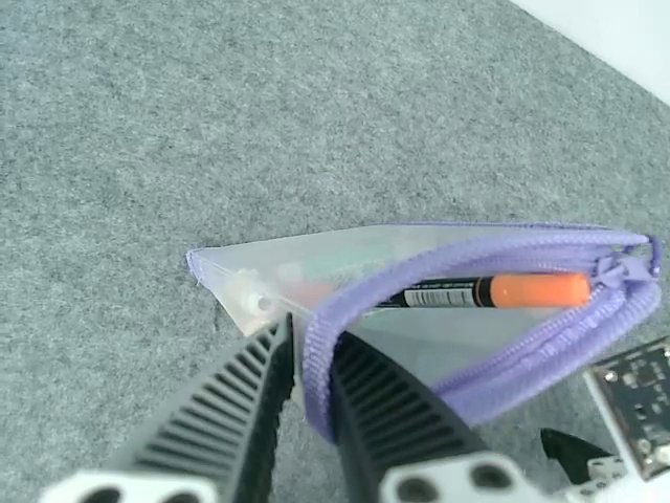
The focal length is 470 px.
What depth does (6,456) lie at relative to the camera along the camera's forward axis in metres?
0.25

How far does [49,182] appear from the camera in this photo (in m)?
0.28

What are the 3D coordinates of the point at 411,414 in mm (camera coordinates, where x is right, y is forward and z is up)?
(16, 94, -32)

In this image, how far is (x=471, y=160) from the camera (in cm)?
37.0

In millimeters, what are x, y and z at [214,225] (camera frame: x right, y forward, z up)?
(-77, 304, 17)

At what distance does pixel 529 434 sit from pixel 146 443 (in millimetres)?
309

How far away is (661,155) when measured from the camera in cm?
42.4

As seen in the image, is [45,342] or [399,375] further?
[45,342]

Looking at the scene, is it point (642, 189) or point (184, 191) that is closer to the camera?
point (184, 191)

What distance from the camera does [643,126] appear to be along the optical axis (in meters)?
0.43

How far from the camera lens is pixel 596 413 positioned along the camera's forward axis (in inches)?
13.60

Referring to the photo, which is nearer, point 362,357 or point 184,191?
point 362,357

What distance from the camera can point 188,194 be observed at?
30.4 centimetres

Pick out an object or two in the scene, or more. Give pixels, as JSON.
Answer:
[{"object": "translucent pouch", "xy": [344, 261]}, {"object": "black pen", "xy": [492, 291]}]

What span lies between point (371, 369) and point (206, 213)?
220 millimetres

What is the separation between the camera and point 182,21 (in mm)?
332

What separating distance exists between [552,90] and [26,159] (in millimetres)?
402

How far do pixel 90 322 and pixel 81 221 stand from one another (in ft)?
0.20
